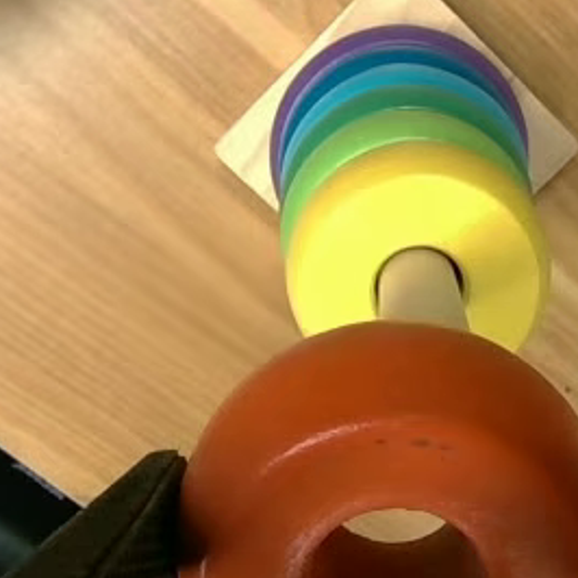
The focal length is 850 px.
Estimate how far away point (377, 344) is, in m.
0.087
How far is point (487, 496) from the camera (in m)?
0.080
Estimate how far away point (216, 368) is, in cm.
30.4
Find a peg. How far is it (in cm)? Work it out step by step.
Location: (420, 292)
Opposite edges: (376, 280), (460, 291)
Size in pixels = sqrt((460 - 376)^2 + (291 - 280)^2) = 85 px
Physical size ≈ 1.5 cm
Depth = focal length * physical size / size in pixels = 850 * 1.5 / 85 = 15.0 cm
